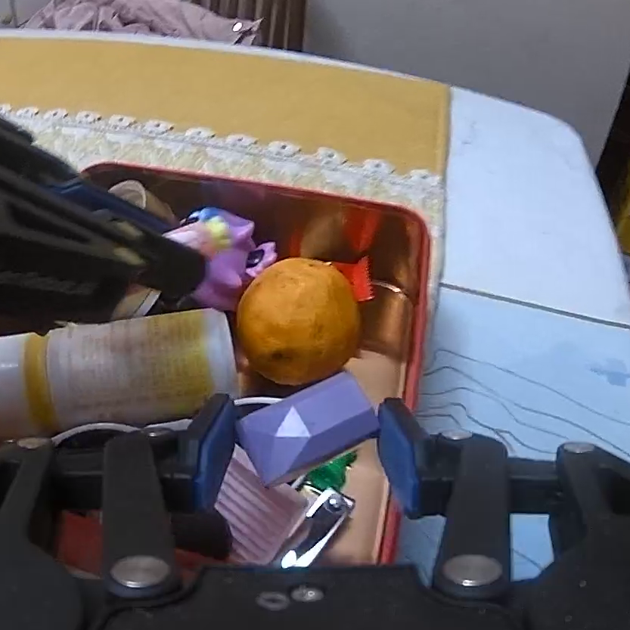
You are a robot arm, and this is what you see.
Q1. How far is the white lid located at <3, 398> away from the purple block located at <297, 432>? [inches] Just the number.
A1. 5.1

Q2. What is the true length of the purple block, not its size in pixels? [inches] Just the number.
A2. 1.3

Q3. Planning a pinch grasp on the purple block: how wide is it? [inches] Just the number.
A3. 0.7

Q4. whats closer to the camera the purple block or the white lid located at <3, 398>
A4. purple block

